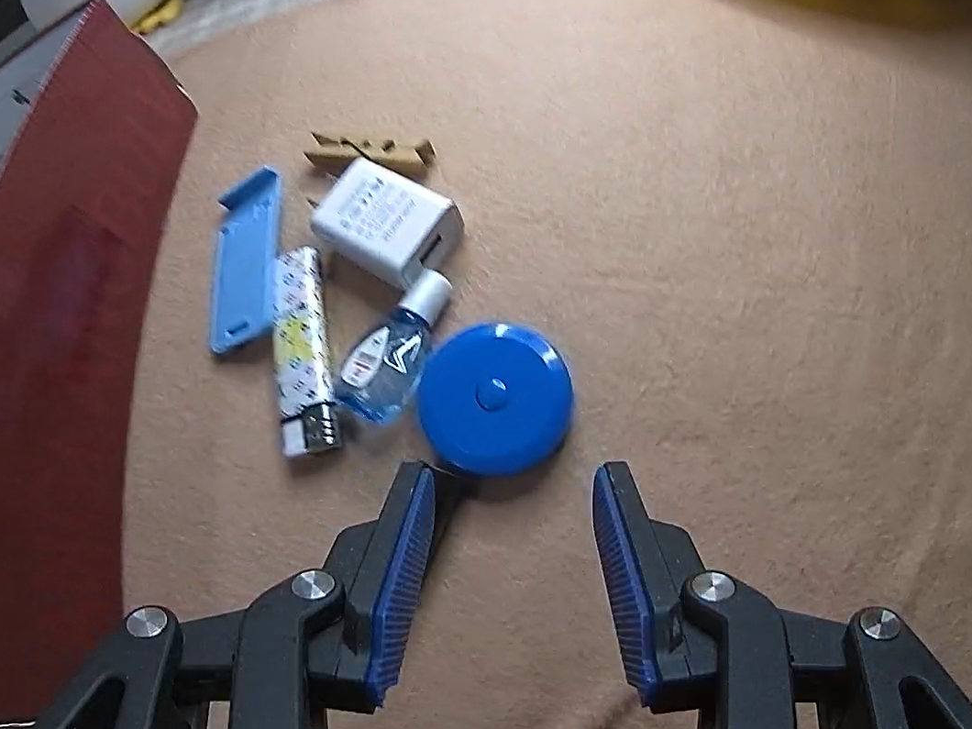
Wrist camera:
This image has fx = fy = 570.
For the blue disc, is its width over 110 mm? No.
